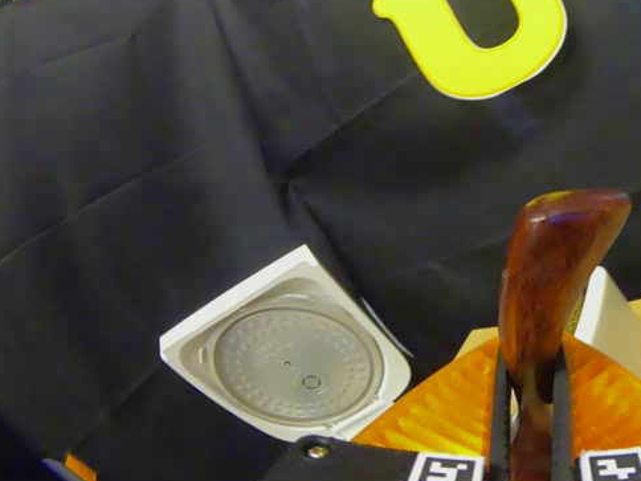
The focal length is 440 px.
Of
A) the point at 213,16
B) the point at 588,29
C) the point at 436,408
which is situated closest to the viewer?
the point at 436,408

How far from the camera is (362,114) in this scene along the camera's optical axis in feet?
2.651

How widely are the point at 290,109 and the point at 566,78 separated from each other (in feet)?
2.059

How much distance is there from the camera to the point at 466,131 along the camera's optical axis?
66.6 centimetres

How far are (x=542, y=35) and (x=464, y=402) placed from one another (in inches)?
23.78

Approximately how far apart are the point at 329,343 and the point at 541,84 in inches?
20.10

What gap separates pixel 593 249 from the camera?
78 mm

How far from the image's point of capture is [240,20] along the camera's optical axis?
0.953 m

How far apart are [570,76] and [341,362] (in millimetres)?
543

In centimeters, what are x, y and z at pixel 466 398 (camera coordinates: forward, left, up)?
(10.5, -3.4, -5.0)

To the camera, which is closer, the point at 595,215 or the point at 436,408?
the point at 595,215

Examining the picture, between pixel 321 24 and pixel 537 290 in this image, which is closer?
pixel 537 290

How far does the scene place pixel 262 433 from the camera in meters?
1.090

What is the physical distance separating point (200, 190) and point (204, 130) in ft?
0.546

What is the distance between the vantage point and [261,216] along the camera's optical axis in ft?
3.653

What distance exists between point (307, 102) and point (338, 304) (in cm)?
60.8

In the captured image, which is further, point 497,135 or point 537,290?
point 497,135

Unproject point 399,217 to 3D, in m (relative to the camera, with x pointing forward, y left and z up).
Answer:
(0.887, -0.167, 0.054)

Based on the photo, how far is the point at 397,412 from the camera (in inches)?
4.11

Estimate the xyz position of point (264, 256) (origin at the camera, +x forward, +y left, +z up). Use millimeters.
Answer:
(1144, 155, -51)

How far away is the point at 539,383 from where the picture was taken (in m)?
0.107

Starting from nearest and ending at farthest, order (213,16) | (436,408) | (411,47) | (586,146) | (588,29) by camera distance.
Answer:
1. (436,408)
2. (588,29)
3. (586,146)
4. (411,47)
5. (213,16)

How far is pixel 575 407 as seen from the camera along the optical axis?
0.288 feet
